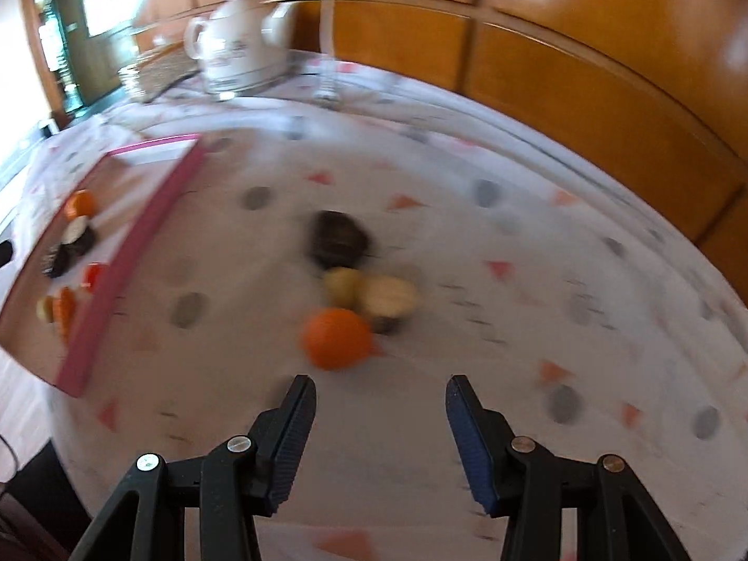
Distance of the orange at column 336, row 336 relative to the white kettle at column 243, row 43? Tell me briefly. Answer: Just about 47.0 cm.
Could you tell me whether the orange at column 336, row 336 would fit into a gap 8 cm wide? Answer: Yes.
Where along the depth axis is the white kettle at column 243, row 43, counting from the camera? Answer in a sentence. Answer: The white kettle at column 243, row 43 sits about 34.1 cm away.
